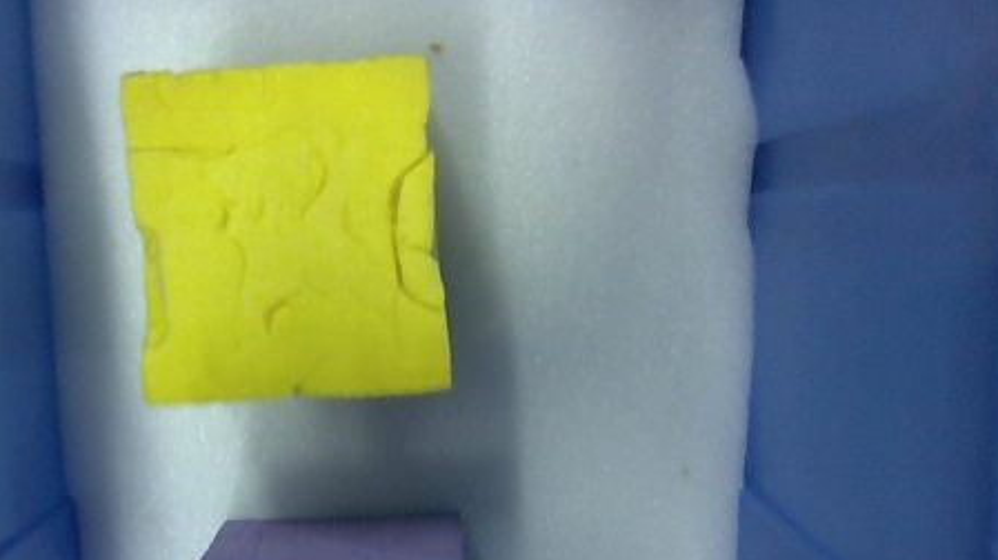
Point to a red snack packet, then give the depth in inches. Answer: no red snack packet in this image
